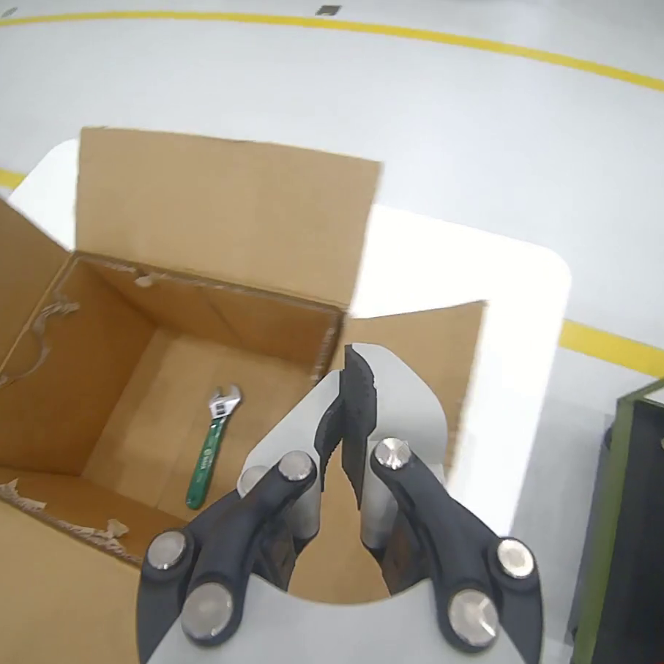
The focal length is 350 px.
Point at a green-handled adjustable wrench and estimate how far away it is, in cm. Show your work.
Location: (223, 403)
Edge pixels: (187, 505), (227, 395)
Size in pixels = sqrt((227 - 187)**2 + (505 - 395)**2) = 117 px
True size ~ 13.5 cm
Distance from the camera = focal length * true size / size in pixels = 350 * 13.5 / 117 = 40.4 cm
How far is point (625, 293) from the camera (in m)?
1.11
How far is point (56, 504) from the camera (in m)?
0.30
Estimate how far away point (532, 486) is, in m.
0.95
